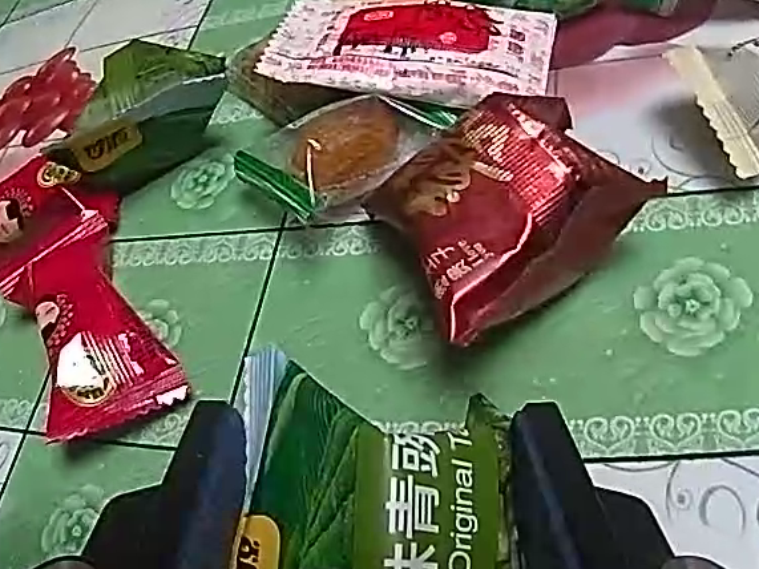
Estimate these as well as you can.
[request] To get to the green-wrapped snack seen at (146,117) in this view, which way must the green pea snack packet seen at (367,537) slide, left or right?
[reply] left
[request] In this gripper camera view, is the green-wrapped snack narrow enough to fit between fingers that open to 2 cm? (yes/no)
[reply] no
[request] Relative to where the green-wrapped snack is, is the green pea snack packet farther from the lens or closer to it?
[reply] closer
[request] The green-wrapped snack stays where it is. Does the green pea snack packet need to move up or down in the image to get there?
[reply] up
